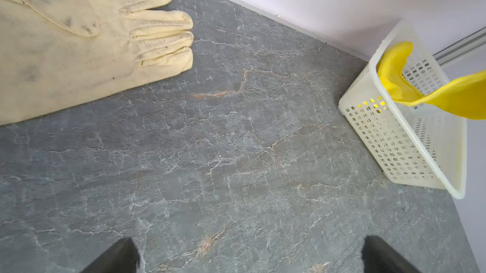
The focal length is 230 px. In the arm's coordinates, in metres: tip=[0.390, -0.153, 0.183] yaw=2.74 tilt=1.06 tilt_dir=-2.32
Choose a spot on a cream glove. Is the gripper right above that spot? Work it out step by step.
Cream glove: at (32, 48)
Where the gripper would land: (155, 252)
Error right in the picture ≈ -0.148 m
Error up in the picture ≈ 0.166 m
Picture right, in the arm's axes = (cos(yaw), sin(yaw)) = (cos(2.74), sin(2.74)) = (-0.920, 0.391)
Picture up, in the arm's axes = (-sin(yaw), cos(yaw)) = (-0.391, -0.920)
Move = error right · picture right + error up · picture up = -0.148 · (-0.920, 0.391) + 0.166 · (-0.391, -0.920) = (0.071, -0.211) m
Target = tip + move = (0.390, -0.153) + (0.071, -0.211) = (0.461, -0.364) m
Distance to move = √(0.071² + (-0.211)²) = 0.223 m
Lined up (within 0.02 m)? 0.223 ≥ 0.02, so no
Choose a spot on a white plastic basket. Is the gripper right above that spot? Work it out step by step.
White plastic basket: at (413, 138)
Where the gripper would land: (155, 252)
Error right in the picture ≈ 0.342 m
Error up in the picture ≈ 0.146 m
Picture right, in the arm's axes = (cos(yaw), sin(yaw)) = (cos(2.74), sin(2.74)) = (-0.920, 0.391)
Picture up, in the arm's axes = (-sin(yaw), cos(yaw)) = (-0.391, -0.920)
Move = error right · picture right + error up · picture up = 0.342 · (-0.920, 0.391) + 0.146 · (-0.391, -0.920) = (-0.372, -0.001) m
Target = tip + move = (0.390, -0.153) + (-0.372, -0.001) = (0.018, -0.154) m
Distance to move = √((-0.372)² + (-0.001)²) = 0.372 m
Lined up (within 0.02 m)? 0.372 ≥ 0.02, so no
